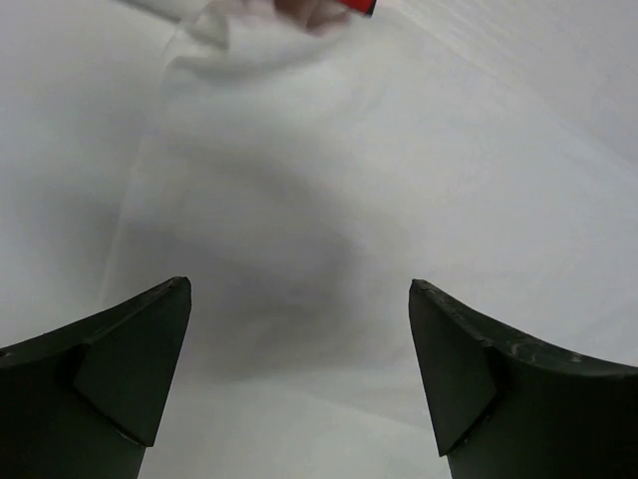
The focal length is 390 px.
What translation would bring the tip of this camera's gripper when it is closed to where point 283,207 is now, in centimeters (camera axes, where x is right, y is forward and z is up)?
(-0.8, 3.8, 3.4)

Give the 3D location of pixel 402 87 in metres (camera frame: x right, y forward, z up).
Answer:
(0.041, 0.177, 0.071)

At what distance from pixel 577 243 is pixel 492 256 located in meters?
0.050

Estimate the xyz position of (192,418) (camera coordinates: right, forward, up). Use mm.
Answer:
(-67, 218, -98)

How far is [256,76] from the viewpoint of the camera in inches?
6.63

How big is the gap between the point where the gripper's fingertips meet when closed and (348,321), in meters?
0.071

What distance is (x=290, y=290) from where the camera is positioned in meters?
0.201

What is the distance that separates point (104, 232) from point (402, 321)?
6.21 inches

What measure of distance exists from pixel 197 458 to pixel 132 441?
0.144 meters

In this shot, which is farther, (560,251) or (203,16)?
(560,251)

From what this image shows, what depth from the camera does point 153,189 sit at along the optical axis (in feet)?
0.583

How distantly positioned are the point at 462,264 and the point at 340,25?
13.2 cm

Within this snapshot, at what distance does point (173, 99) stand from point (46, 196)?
7.2 centimetres

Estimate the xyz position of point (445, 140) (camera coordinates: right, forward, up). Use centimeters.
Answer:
(6.4, 18.7, 4.9)

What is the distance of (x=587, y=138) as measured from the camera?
0.195 m

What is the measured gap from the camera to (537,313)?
0.224 meters

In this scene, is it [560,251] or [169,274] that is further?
[560,251]

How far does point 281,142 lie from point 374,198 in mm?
52

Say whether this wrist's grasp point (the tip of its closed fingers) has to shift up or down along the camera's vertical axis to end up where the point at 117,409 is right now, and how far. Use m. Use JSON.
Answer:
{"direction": "down", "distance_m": 0.024}

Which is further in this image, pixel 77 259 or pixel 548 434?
pixel 77 259

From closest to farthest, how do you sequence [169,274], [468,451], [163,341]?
[468,451] < [163,341] < [169,274]

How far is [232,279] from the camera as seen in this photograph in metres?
0.196

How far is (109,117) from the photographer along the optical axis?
166 mm

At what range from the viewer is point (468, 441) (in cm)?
9.2

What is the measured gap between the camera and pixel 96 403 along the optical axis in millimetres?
87

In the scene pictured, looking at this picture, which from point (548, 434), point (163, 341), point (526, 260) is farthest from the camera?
point (526, 260)

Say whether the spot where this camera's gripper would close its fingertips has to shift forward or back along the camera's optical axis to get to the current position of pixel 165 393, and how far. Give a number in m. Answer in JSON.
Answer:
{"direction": "back", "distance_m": 0.022}
